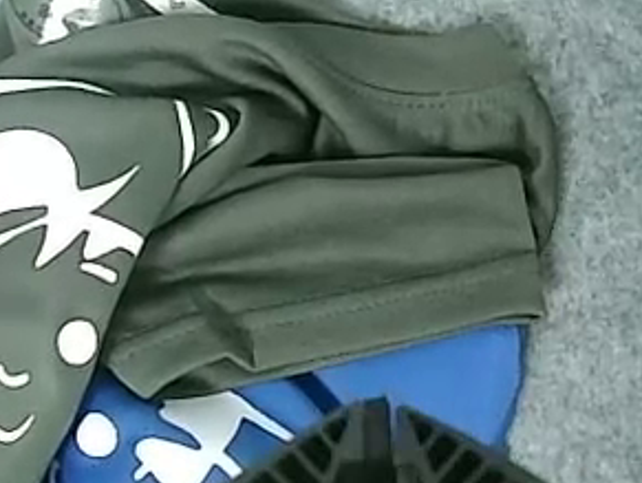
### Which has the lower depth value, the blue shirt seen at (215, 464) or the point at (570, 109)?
The blue shirt seen at (215, 464)

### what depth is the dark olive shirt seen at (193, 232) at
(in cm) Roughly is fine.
About 27 centimeters

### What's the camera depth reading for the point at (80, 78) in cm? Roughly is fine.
About 29 centimeters

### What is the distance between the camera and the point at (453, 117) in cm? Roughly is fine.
About 28 centimeters

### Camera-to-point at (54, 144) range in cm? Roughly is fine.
About 28 centimeters

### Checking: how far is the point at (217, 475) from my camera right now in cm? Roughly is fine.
About 24 centimeters

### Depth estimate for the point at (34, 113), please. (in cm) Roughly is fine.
About 28 centimeters

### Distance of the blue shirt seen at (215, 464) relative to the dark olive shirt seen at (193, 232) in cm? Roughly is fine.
About 6 centimeters

